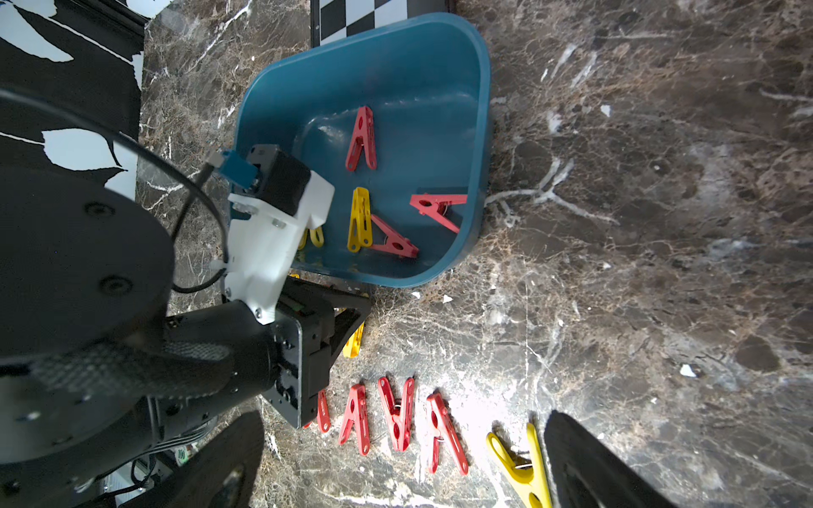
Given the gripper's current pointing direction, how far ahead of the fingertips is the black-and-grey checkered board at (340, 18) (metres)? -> 0.274m.
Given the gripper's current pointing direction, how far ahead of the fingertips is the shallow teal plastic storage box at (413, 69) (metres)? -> 0.203m.
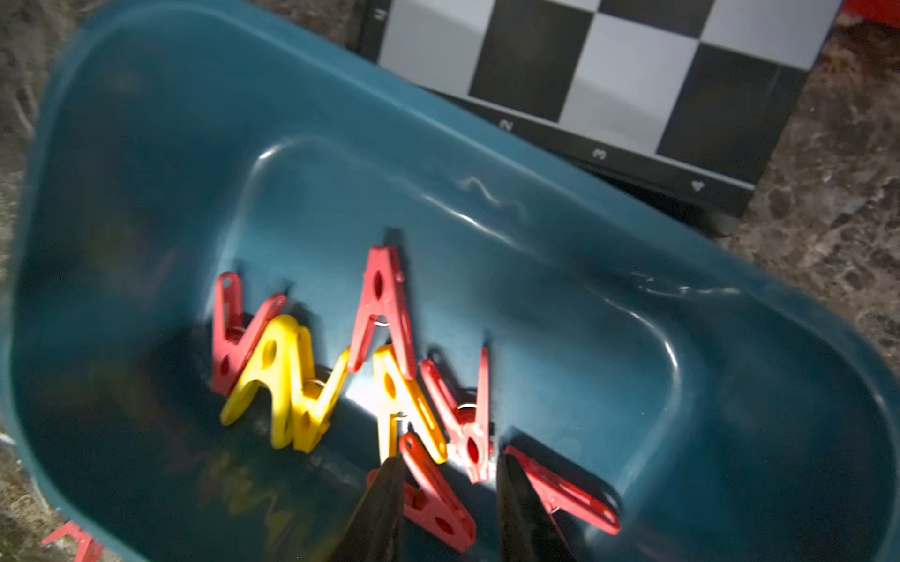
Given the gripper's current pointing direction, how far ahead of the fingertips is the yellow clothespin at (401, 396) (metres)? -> 0.045m.
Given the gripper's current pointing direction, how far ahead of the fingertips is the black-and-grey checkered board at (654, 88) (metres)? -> 0.052m.
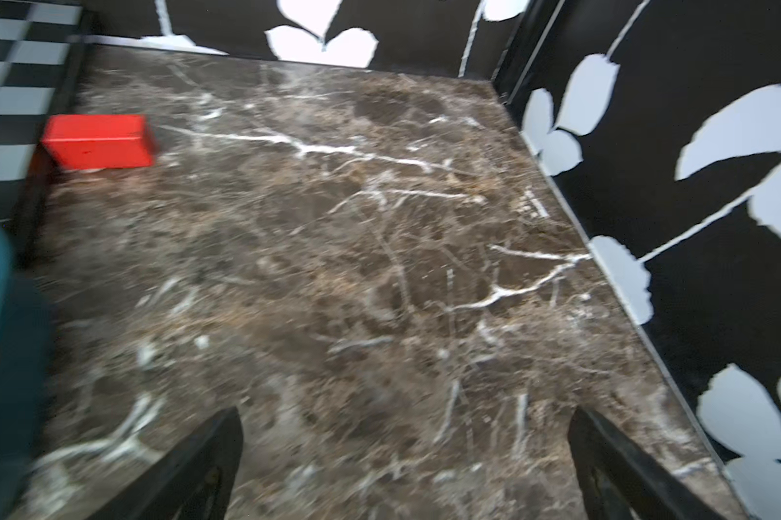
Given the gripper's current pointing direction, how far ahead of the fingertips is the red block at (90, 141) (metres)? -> 0.190m.
